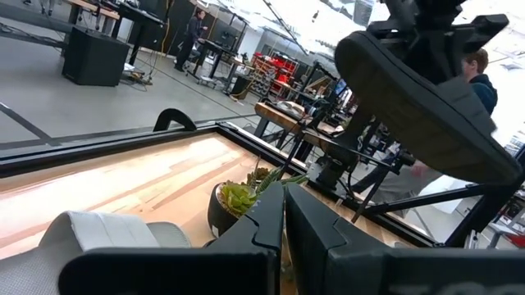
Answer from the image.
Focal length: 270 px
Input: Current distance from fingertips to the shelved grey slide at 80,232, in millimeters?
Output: approximately 193 mm
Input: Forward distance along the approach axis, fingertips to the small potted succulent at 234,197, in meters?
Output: approximately 0.214 m
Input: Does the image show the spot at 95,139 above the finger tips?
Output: yes
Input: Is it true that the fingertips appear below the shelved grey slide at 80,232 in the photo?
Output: no
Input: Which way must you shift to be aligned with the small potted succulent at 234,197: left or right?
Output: left
